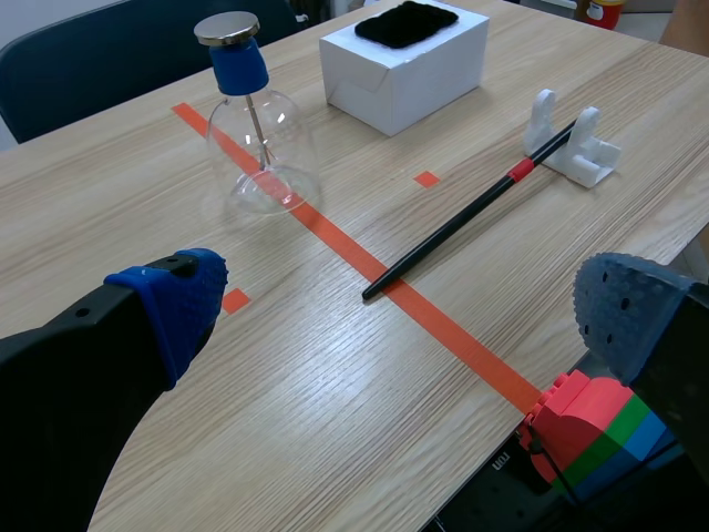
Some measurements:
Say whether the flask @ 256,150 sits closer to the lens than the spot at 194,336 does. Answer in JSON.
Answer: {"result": false}
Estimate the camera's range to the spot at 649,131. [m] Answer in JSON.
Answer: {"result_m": 0.454}
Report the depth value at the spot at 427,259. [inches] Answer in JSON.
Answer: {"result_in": 14.1}
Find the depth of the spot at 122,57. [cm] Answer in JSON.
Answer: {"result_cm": 58.3}
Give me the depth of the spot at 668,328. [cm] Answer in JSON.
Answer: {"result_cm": 8.1}
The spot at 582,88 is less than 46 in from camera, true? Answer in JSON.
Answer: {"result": true}
